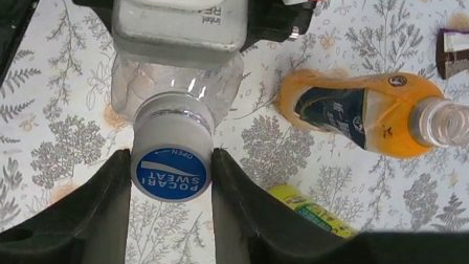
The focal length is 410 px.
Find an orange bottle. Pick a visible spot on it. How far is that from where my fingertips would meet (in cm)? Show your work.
Where the fingertips would meet: at (172, 159), depth: about 14.9 cm
Orange bottle: at (396, 114), depth: about 29.0 cm
Ahead = object depth - fingertip depth = 29.0 - 14.9 = 14.1 cm
Right of the fingertips: about 15.7 cm
Down from the fingertips: about -1.3 cm
Total distance = sqrt(ahead^2 + right^2 + down^2) = sqrt(14.1^2 + 15.7^2 + (-1.3)^2) = 21.1 cm
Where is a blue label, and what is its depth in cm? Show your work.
Pixel: (172, 174)
Opposite edges: (136, 174), (206, 174)
Apparent size = 206 - 136 = 70 px
Actual size: about 2.4 cm
Depth = focal length * actual size / apparent size = 410 * 2.4 / 70 = 14.1 cm
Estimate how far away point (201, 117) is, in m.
0.149
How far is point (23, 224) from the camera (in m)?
0.082
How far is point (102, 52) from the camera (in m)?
0.418
